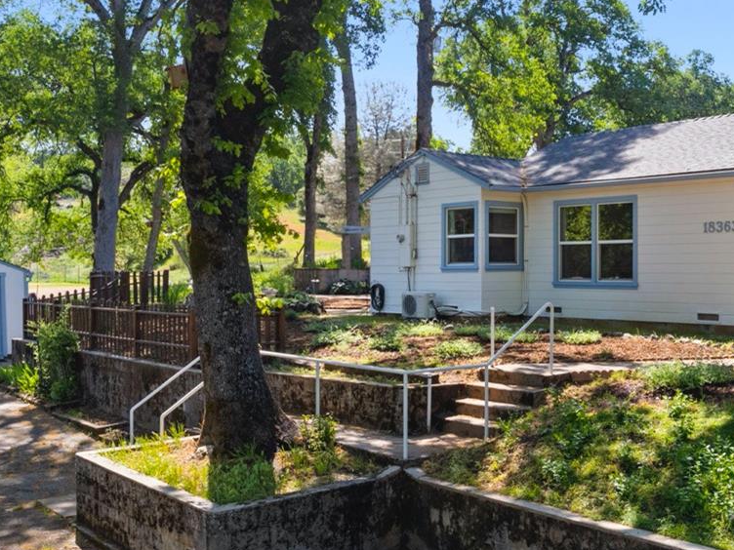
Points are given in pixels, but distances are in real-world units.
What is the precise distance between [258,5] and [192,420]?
6.18m

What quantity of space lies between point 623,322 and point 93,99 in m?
14.2

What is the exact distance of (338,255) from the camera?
175 ft

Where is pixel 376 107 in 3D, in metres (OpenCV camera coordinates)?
(0.59, -8.94, 44.69)

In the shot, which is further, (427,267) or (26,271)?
(26,271)

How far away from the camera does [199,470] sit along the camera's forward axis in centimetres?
710

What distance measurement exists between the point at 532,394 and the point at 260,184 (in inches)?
133

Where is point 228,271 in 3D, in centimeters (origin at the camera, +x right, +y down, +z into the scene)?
(-116, -3, 739)

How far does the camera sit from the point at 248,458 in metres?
7.17

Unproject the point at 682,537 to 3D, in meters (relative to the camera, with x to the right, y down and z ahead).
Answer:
(1.95, 1.63, 4.95)

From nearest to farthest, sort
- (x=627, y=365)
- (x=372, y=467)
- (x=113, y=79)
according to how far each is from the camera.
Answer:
(x=372, y=467)
(x=627, y=365)
(x=113, y=79)

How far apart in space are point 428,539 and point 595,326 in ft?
28.0

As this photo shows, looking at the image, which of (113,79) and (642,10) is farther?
(113,79)

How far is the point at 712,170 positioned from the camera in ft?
41.4

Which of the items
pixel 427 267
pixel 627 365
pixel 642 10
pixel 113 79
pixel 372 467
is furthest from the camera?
pixel 113 79

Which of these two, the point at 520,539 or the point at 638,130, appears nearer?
the point at 520,539

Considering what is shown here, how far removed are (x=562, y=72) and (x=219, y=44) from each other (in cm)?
2850

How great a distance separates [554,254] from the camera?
50.4 ft

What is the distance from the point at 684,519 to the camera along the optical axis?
5214mm

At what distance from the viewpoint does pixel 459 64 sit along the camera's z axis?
2940cm

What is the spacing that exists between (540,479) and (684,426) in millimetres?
1266

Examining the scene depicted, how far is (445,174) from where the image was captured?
53.1 ft

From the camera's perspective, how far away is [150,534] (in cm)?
687
